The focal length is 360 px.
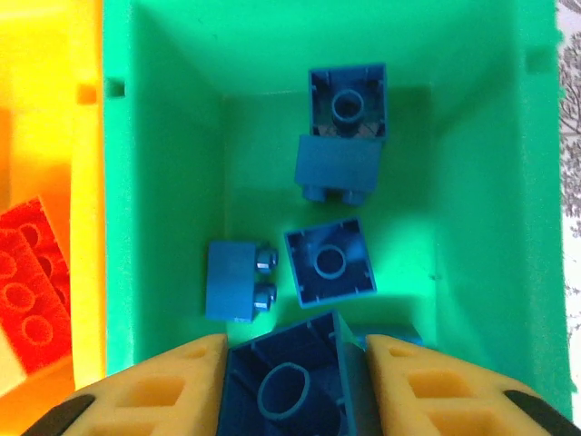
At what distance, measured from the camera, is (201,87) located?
144 mm

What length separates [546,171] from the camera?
3.35 inches

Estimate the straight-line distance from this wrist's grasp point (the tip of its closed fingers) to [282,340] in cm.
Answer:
0.8

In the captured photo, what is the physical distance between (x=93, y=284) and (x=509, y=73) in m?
0.126

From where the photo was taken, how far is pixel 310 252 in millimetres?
147

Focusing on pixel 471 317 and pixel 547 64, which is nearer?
pixel 547 64

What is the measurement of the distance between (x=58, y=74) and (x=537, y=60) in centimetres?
16.6

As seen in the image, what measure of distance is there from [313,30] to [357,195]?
61 mm

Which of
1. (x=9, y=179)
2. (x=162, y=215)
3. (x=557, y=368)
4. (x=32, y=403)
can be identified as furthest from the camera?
(x=9, y=179)

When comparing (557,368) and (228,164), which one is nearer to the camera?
(557,368)

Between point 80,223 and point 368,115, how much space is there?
4.47 inches

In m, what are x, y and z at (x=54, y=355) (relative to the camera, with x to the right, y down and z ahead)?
(-0.095, 0.055, 0.139)

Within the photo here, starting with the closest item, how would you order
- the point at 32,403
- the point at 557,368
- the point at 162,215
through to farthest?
the point at 557,368, the point at 162,215, the point at 32,403

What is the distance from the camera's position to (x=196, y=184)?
0.138 m

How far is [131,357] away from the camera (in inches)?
3.82

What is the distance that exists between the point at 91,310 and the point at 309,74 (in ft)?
0.379

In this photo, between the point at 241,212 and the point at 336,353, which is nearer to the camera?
the point at 336,353

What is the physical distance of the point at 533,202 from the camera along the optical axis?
3.36 inches

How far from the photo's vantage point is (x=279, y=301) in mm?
168

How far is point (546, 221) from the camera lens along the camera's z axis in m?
0.085

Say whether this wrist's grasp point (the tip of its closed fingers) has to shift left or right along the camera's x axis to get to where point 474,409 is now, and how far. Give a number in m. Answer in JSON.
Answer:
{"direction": "right", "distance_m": 0.029}

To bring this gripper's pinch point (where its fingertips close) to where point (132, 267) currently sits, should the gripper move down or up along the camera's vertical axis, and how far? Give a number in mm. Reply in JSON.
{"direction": "up", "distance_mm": 22}

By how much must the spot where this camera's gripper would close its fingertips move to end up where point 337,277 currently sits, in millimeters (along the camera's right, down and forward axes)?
(17, -11, 52)

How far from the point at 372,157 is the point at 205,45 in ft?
0.234

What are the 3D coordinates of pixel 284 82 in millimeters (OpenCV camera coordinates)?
(-4, -60, 155)

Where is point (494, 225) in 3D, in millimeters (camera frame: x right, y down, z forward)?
(57, 2, 100)

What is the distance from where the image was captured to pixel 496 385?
2.52 inches
